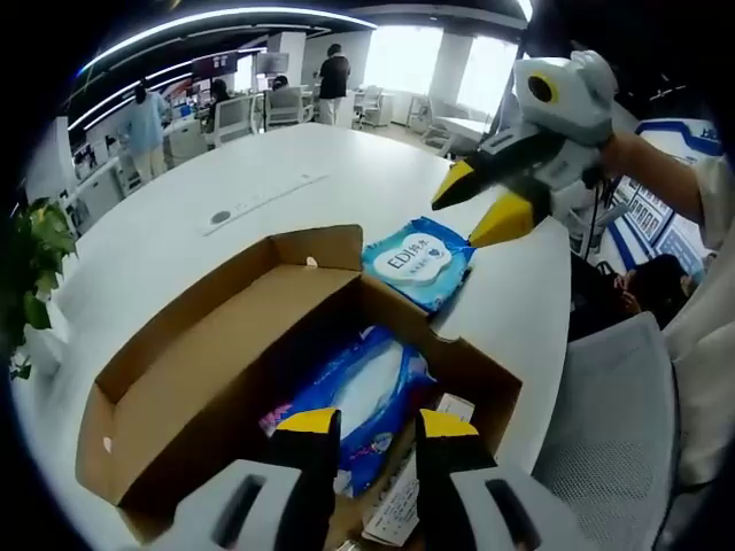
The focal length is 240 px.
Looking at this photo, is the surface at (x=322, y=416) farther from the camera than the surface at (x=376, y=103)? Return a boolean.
False

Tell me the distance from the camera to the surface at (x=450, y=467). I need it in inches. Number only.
2.4

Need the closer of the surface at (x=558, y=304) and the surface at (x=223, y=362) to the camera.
surface at (x=223, y=362)

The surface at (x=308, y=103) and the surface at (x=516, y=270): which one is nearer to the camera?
surface at (x=516, y=270)

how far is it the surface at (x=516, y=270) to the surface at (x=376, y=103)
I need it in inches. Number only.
176.8

